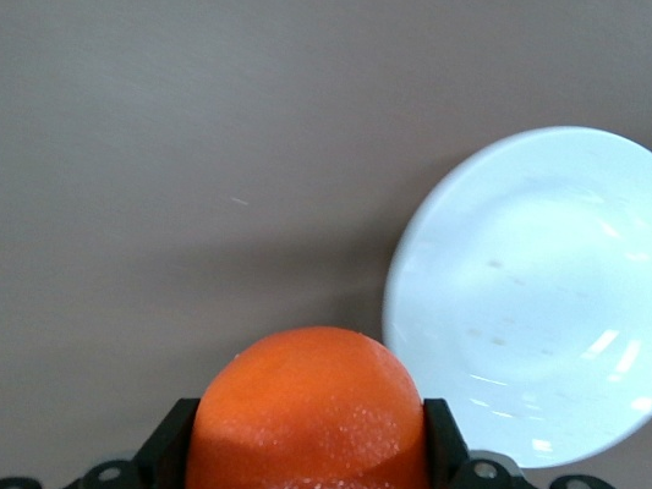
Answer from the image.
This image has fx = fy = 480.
The distance between the lens and the surface at (15, 292) is twenty-eight centimetres.
Looking through the camera, the surface at (281, 388) is about thirteen centimetres away.
Seen from the camera, the surface at (222, 86) lies at a depth of twenty-eight centimetres.
